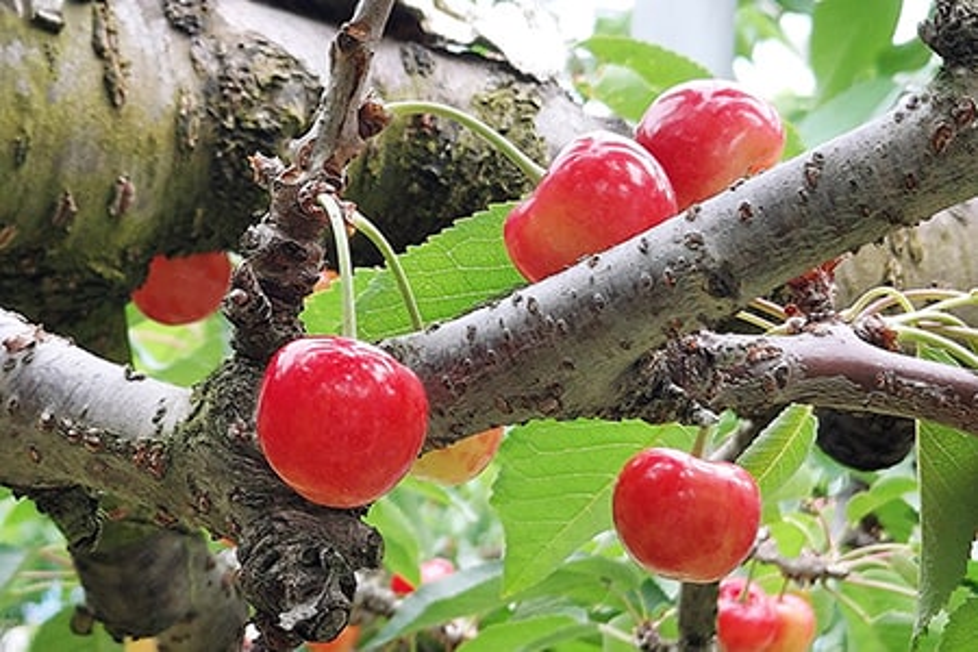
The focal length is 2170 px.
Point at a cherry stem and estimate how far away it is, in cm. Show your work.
Pixel: (474, 129)
Edge pixels: (390, 103), (544, 170)
Size in pixels = √((544 − 390)² + (170 − 103)²) = 168 px
Physical size ≈ 2.5 cm
Distance = focal length × physical size / size in pixels = 2170 × 2.5 / 168 = 32.3 cm
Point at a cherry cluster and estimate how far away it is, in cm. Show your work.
Pixel: (642, 174)
Edge pixels: (507, 248), (770, 105)
Size in pixels = √((770 − 507)² + (248 − 105)²) = 299 px
Physical size ≈ 4.4 cm
Distance = focal length × physical size / size in pixels = 2170 × 4.4 / 299 = 31.9 cm
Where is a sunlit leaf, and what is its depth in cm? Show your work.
Pixel: (431, 279)
Edge pixels: (318, 331), (503, 246)
Size in pixels = √((503 − 318)² + (331 − 246)²) = 204 px
Physical size ≈ 3.2 cm
Distance = focal length × physical size / size in pixels = 2170 × 3.2 / 204 = 34.0 cm
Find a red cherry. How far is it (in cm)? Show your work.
Pixel: (340, 420)
Edge pixels: (272, 357), (403, 477)
Size in pixels = √((403 − 272)² + (477 − 357)²) = 178 px
Physical size ≈ 2.2 cm
Distance = focal length × physical size / size in pixels = 2170 × 2.2 / 178 = 26.8 cm
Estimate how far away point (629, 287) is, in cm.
28.2
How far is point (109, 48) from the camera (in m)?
0.394
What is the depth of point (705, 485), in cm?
34.1
